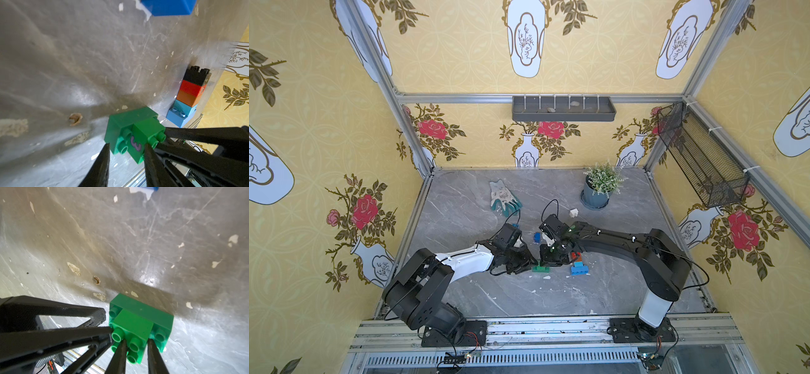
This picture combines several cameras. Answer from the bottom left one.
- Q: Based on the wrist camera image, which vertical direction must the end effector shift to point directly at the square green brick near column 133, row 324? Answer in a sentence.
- Shift up, then it points at the square green brick near column 133, row 324.
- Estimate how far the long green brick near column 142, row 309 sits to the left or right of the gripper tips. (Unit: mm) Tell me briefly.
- Just about 6 millimetres to the right.
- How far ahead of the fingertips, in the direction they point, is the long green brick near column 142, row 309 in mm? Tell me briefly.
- 17 millimetres or so.
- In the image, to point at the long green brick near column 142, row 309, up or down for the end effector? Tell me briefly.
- Needs to go up.
